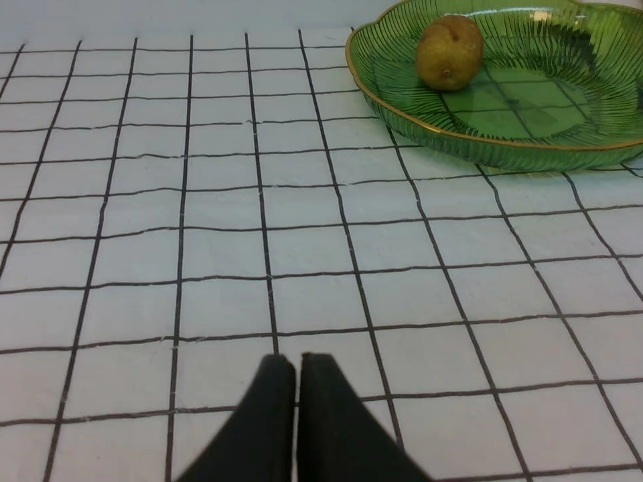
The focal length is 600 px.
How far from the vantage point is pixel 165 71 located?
46.3 cm

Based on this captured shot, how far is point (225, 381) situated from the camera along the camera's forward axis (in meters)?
0.26

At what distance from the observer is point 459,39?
41.3cm

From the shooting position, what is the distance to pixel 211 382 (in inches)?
10.25

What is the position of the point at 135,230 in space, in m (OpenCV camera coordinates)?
(-0.103, -0.006, 0.331)

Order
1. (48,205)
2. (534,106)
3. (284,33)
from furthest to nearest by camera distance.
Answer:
(284,33) > (534,106) > (48,205)

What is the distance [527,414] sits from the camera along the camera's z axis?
255mm

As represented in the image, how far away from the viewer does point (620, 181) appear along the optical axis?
37.3cm

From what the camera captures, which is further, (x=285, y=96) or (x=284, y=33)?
(x=284, y=33)

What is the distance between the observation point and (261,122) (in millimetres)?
415

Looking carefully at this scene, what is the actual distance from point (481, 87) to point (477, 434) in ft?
0.94

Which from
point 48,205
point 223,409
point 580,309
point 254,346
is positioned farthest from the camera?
point 48,205

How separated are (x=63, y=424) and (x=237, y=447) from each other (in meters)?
0.20

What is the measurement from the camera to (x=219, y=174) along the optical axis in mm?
371

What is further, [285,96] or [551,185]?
[285,96]

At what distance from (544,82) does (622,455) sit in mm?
295

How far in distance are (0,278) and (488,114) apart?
324 millimetres

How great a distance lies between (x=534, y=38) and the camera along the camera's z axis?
1.574 ft

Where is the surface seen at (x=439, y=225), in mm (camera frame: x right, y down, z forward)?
(65, -8, 340)

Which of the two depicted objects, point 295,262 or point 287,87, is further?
point 287,87

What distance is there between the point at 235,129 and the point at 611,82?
10.55 inches

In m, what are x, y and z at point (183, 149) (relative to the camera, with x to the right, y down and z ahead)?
(-0.090, -0.059, 0.389)

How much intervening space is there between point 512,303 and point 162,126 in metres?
0.25
